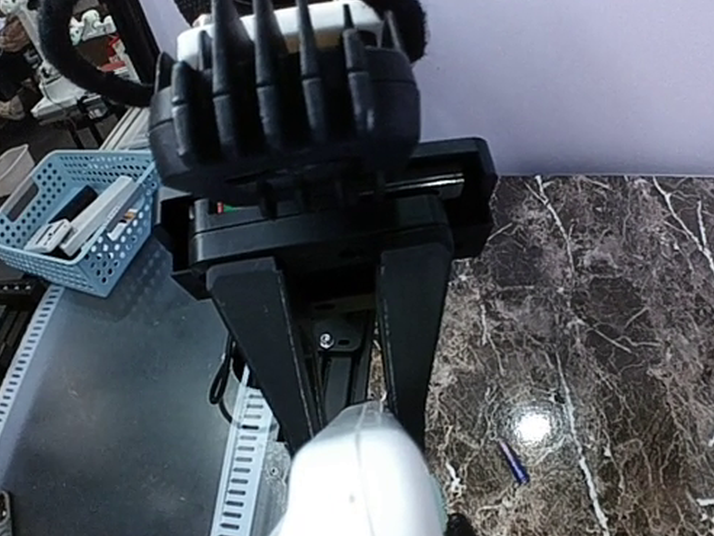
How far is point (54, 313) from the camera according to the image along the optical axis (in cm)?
61.1

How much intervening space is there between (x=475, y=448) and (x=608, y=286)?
226 mm

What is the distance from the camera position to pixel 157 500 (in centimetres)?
41.6

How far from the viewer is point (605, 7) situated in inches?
18.30

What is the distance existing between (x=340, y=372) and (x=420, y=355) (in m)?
0.359

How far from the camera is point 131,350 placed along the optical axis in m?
0.540

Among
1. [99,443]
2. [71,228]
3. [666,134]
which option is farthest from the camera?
[71,228]

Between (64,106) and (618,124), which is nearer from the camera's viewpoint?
(618,124)

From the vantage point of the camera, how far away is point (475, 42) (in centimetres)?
52.5

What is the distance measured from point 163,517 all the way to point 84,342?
26.9 centimetres

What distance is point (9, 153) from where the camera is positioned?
2505 millimetres

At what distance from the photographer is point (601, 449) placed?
373mm

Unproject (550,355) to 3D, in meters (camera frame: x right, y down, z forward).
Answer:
(0.184, 0.082, 0.443)

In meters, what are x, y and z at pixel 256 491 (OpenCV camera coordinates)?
(-0.092, 0.198, 0.407)

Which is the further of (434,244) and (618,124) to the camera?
(618,124)

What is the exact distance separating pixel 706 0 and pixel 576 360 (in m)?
0.452

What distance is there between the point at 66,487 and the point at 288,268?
484 millimetres

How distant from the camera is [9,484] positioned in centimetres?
44.8

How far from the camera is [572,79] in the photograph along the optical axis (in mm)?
536

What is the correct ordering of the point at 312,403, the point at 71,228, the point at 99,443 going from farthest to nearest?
1. the point at 71,228
2. the point at 99,443
3. the point at 312,403

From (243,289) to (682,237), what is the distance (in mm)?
556

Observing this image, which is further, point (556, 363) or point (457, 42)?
point (457, 42)

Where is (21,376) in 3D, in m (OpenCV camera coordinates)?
(-0.448, 0.140, 0.547)
